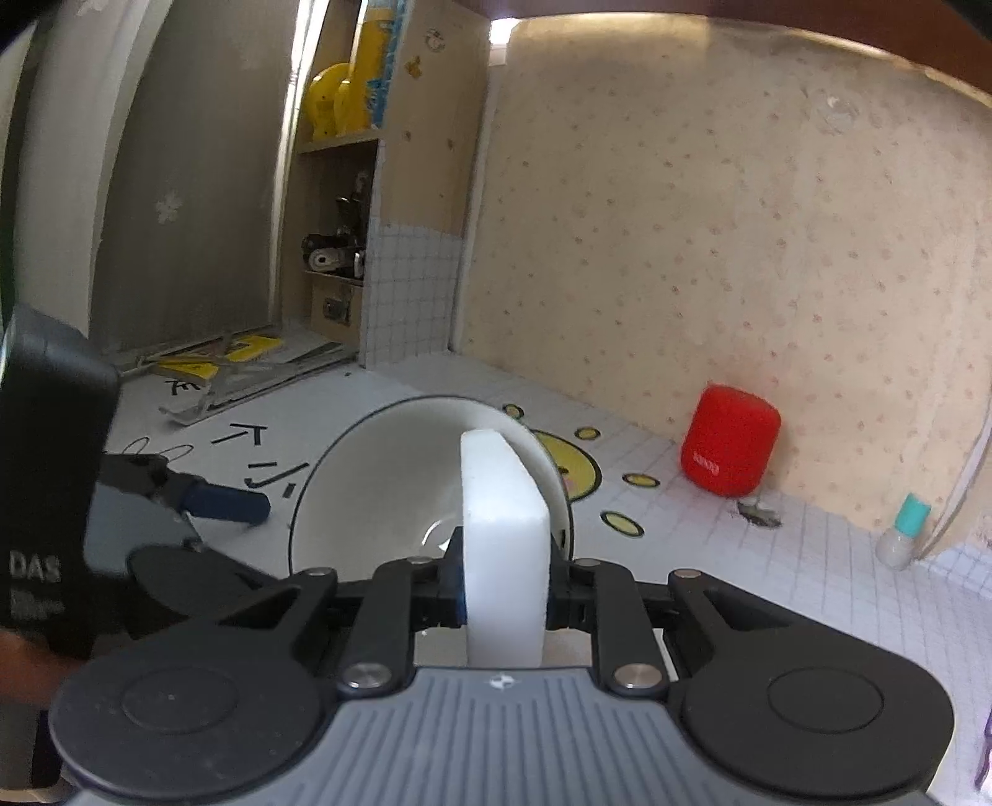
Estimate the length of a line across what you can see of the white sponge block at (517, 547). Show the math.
True span ~ 1.7 cm
Edge pixels: (463, 549), (549, 547)
Span in the image = sqrt((549 - 463)**2 + (549 - 547)**2) = 86 px
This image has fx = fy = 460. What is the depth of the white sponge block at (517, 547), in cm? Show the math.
Depth = focal length * true span / span in the image = 460 * 1.7 / 86 = 9.1 cm
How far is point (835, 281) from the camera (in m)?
0.293
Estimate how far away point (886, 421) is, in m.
0.292
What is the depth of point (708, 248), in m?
0.357
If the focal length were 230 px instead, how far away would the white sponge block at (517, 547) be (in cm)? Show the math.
Depth = focal length * true span / span in the image = 230 * 1.7 / 86 = 4.5 cm
